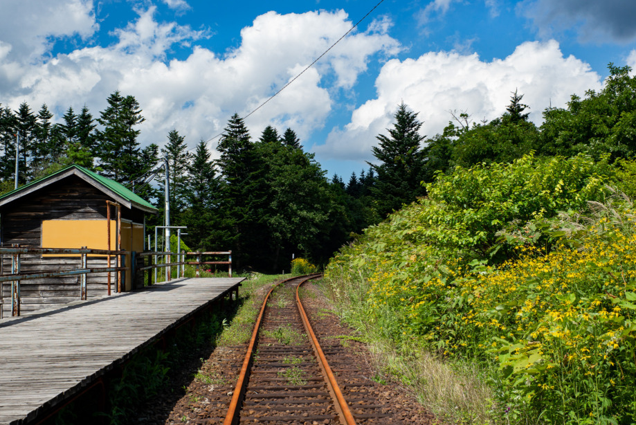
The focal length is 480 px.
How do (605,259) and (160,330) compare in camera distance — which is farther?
(160,330)

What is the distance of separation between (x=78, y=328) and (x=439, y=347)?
16.8ft

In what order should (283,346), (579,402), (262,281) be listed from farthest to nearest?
(262,281), (283,346), (579,402)

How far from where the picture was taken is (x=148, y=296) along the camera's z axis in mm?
11464

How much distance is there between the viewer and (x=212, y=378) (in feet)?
21.8

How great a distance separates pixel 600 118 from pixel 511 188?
101 ft

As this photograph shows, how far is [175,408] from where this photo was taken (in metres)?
5.42

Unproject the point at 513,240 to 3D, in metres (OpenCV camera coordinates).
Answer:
(3.01, 0.43, 7.17)

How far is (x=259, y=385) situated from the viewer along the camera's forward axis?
6.21 m

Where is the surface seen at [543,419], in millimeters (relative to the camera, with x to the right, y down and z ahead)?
(2011, 1842, 4148)

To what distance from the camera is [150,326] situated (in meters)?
6.76

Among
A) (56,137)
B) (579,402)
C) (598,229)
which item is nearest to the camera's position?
(579,402)

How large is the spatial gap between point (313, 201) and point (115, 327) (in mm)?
41173

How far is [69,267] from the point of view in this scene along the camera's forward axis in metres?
12.7

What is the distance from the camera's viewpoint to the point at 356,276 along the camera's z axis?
50.1 feet

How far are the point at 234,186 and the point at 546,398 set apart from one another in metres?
38.3

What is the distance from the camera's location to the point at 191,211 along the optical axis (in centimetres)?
3866

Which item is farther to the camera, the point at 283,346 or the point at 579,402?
the point at 283,346

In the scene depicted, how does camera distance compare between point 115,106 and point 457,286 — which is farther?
point 115,106

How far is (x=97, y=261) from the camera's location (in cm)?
1316

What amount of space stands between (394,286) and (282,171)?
39.1 m

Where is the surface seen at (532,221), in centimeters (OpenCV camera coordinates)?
(338, 14, 735)

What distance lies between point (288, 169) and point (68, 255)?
1360 inches
